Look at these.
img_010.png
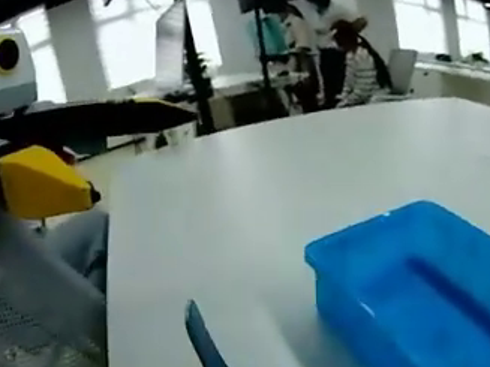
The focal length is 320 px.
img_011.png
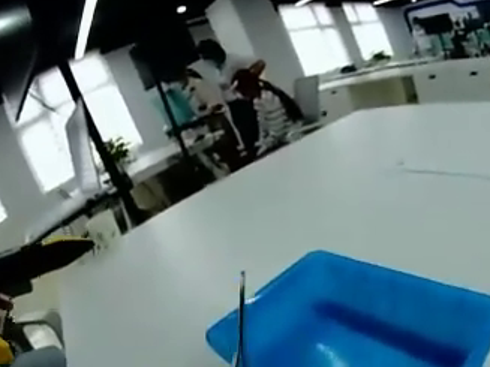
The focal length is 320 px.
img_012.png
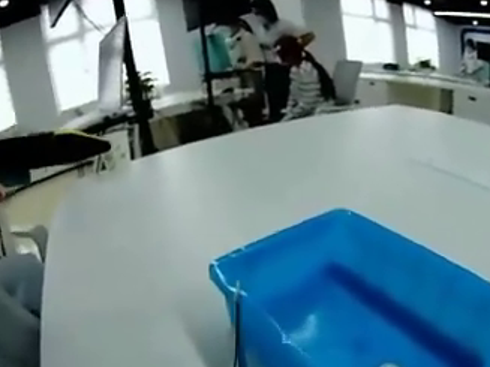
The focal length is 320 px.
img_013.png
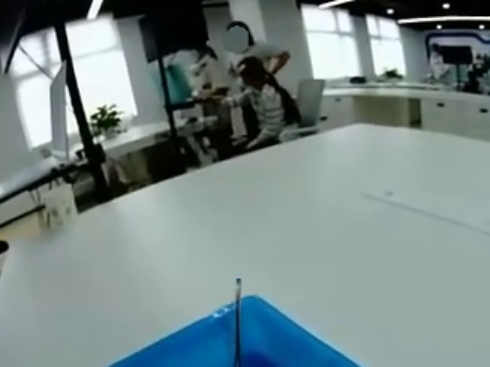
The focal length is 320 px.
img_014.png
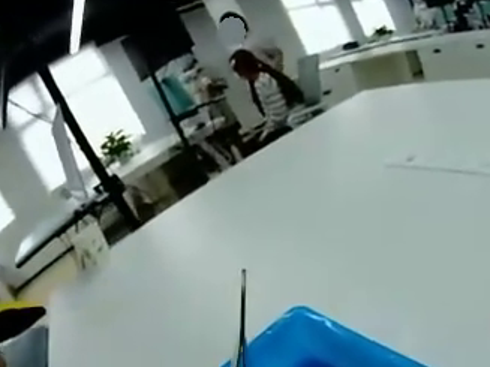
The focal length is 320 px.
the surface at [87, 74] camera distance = 3856 millimeters
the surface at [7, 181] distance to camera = 3325 millimeters
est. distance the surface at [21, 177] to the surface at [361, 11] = 6671 millimeters
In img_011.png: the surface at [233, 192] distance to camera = 702 millimeters
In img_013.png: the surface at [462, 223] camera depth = 344 millimeters
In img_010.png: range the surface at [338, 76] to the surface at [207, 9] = 2597 millimeters
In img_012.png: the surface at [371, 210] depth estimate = 346 millimeters
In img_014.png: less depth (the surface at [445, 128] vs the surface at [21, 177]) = the surface at [445, 128]
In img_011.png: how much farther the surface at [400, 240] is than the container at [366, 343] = 113 millimeters
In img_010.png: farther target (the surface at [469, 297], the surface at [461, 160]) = the surface at [461, 160]
